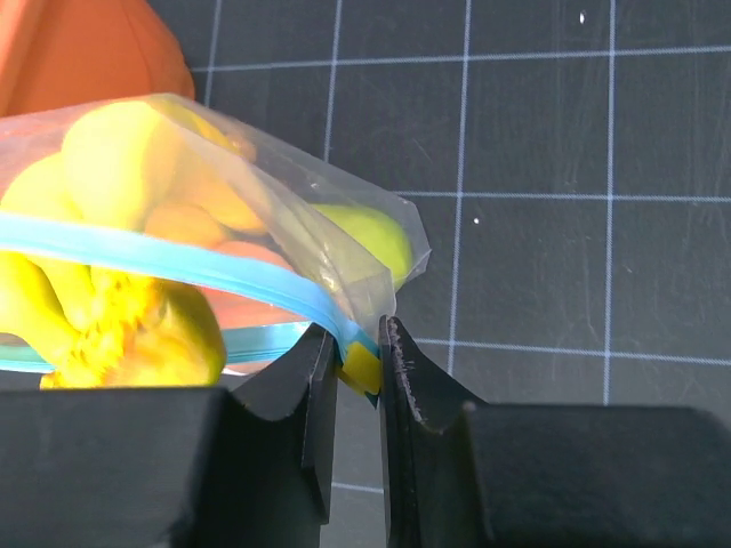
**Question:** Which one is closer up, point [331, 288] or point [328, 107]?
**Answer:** point [331, 288]

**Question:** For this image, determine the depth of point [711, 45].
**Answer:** about 0.310 metres

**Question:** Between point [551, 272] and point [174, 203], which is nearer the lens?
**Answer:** point [174, 203]

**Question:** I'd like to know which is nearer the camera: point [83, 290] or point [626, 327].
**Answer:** point [83, 290]

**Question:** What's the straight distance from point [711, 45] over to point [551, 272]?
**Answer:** about 0.194 metres

